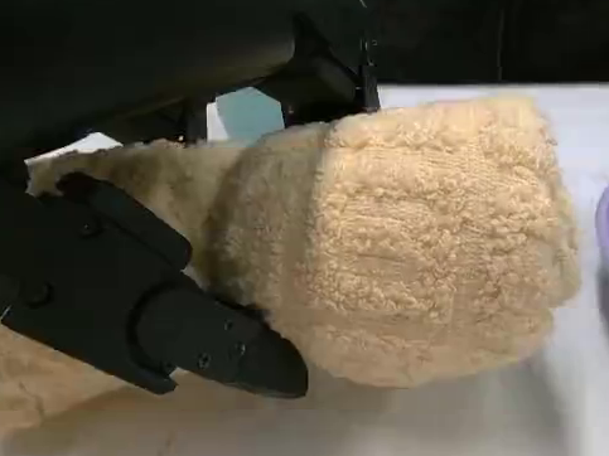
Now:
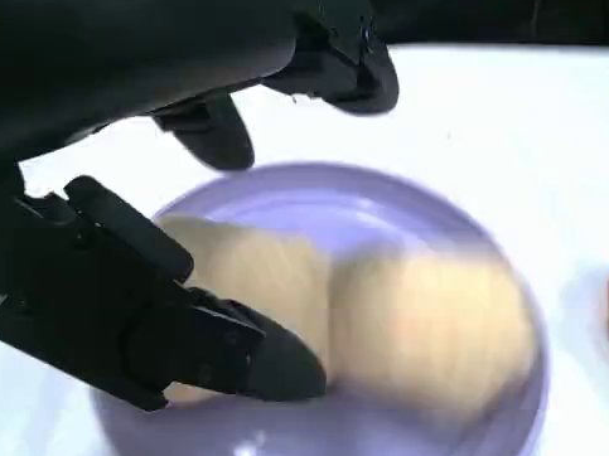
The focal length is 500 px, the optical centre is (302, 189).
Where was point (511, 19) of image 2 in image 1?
out of view
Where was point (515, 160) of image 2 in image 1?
out of view
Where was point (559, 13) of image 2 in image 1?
out of view
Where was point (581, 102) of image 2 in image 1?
out of view
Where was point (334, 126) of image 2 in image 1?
out of view
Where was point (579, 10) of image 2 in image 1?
out of view
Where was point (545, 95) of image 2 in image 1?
out of view
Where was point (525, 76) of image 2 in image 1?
out of view
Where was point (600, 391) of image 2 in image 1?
out of view
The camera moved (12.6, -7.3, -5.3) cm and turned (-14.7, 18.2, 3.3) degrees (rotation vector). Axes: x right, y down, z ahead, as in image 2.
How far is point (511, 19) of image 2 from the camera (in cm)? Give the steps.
Same point in image 1: out of view, so can't triangulate
Estimated depth: about 74.9 cm
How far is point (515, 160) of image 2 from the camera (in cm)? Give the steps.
Same point in image 1: out of view, so can't triangulate
Estimated depth: about 34.8 cm
